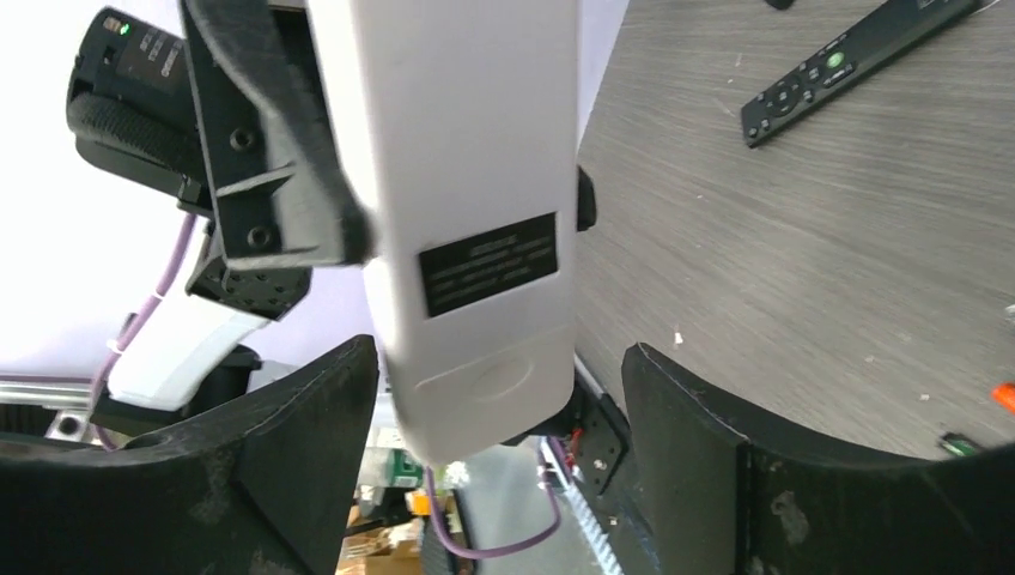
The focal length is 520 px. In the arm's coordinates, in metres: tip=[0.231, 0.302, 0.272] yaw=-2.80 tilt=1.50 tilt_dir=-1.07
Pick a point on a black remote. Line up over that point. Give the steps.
Black remote: at (808, 78)
Going straight down, the gripper lands at: (1001, 439)
Gap right in the picture ~ -0.004 m
Gap up in the picture ~ 0.246 m
Picture right, in the arm's axes = (cos(yaw), sin(yaw)) = (cos(-2.80), sin(-2.80)) = (-0.942, -0.335)
Picture up, in the arm's axes = (-sin(yaw), cos(yaw)) = (0.335, -0.942)
Move = gap right * picture right + gap up * picture up = -0.004 * (-0.942, -0.335) + 0.246 * (0.335, -0.942) = (0.086, -0.230) m
Target = tip + move = (0.231, 0.302) + (0.086, -0.230) = (0.317, 0.072) m
Distance to move = sqrt(0.086**2 + (-0.230)**2) = 0.246 m
Lined up before moving (within 0.02 m)? 0.246 >= 0.02, so no
